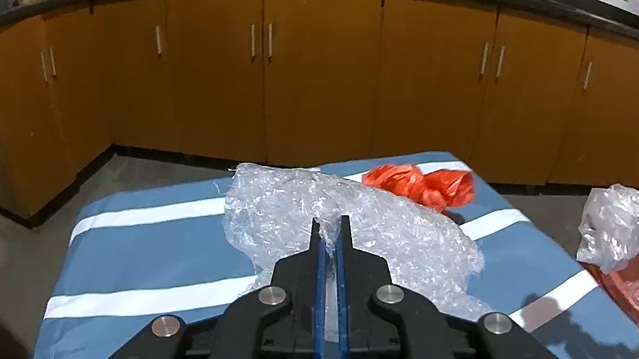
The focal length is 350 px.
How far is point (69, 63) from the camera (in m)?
1.01
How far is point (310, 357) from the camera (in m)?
0.06
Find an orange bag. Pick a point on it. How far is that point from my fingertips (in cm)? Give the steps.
Where the fingertips would meet: pixel (332, 231), depth: about 13.1 cm
Orange bag: pixel (440, 190), depth: about 34.8 cm
Forward = object depth - fingertip depth = 34.8 - 13.1 = 21.7 cm
Right of the fingertips: about 11.3 cm
Down from the fingertips: about 1.7 cm
Straight-line distance = sqrt(forward^2 + right^2 + down^2) = sqrt(21.7^2 + 11.3^2 + 1.7^2) = 24.5 cm
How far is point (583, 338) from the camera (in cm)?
22.2
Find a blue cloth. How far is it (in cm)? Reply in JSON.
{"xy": [170, 257], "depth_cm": 31.5}
